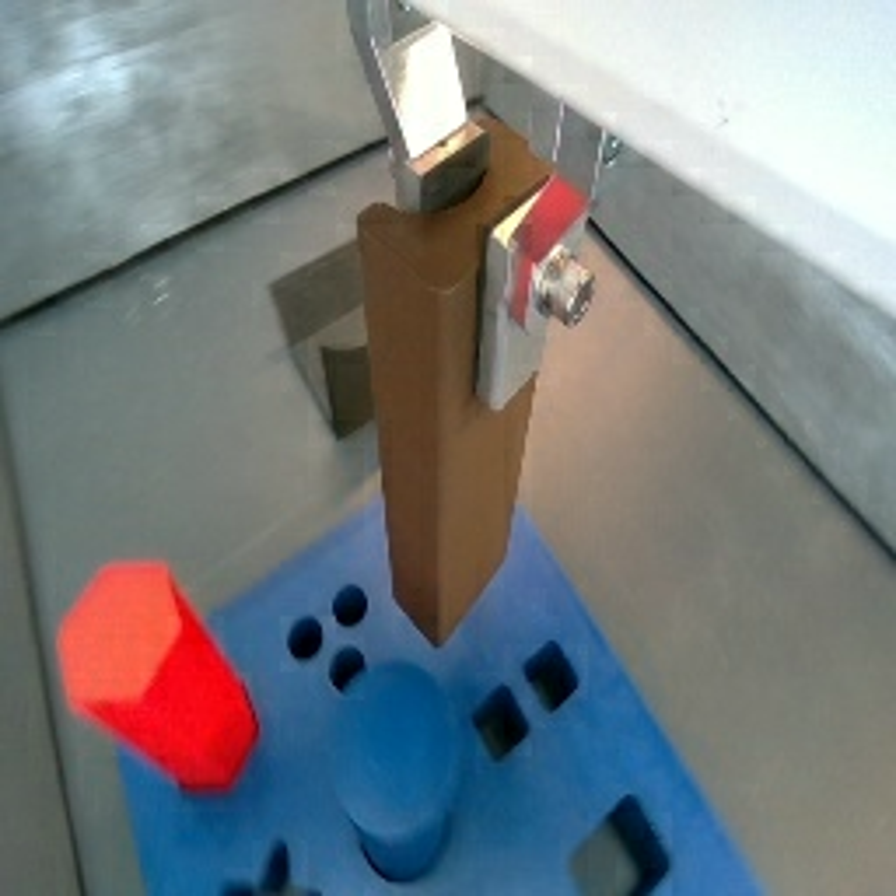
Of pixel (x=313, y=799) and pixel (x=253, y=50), pixel (x=313, y=799) is lower.
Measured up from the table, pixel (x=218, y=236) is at 0 centimetres.
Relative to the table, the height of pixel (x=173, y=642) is 15 centimetres.
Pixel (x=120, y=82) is 8 centimetres above the table.
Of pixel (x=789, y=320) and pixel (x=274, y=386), pixel (x=789, y=320) is higher.
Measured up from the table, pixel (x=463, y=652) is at 5 centimetres.
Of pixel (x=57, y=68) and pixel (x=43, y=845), pixel (x=57, y=68) is higher.
